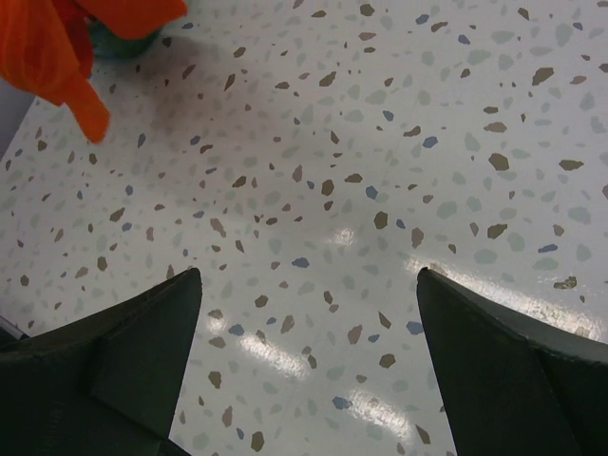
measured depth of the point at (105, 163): 53 centimetres.
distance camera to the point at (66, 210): 53 centimetres.
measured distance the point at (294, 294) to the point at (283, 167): 15 centimetres.
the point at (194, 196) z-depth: 47 centimetres.
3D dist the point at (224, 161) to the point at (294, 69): 14 centimetres.
